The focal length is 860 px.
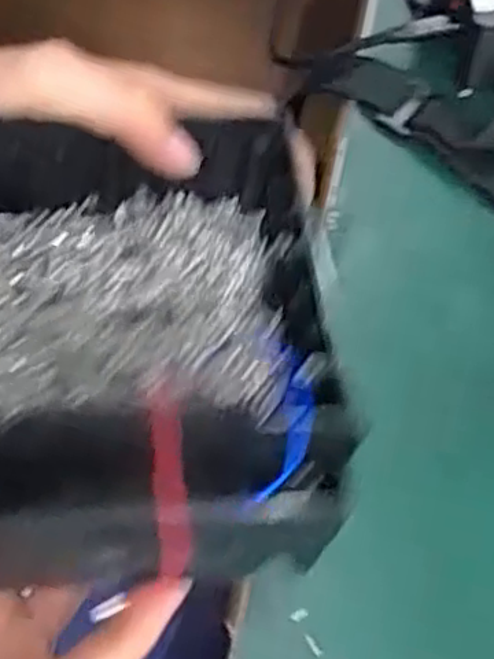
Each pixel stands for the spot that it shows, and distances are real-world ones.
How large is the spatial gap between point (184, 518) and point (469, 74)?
290 mm

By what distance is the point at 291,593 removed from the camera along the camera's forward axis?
0.326 metres

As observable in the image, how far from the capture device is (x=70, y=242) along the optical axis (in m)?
0.301

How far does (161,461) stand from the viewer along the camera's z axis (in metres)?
0.224

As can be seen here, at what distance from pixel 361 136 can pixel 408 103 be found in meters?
0.028

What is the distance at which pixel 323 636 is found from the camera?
323 millimetres

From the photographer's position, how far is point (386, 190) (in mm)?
405

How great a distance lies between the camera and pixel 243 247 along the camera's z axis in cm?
31.0

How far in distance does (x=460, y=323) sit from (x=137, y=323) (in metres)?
0.164

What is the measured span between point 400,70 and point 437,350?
145 mm

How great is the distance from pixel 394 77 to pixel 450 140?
4.3cm

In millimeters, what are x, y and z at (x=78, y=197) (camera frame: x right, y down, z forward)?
(-63, -49, 315)

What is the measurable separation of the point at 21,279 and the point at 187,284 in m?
0.057

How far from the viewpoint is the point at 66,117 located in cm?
28.0

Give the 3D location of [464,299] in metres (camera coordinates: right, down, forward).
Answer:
(0.092, -0.013, 0.389)

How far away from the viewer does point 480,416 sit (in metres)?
0.369

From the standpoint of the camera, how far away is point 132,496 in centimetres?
26.3

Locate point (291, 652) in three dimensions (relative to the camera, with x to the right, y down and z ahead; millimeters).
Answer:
(15, 118, 320)
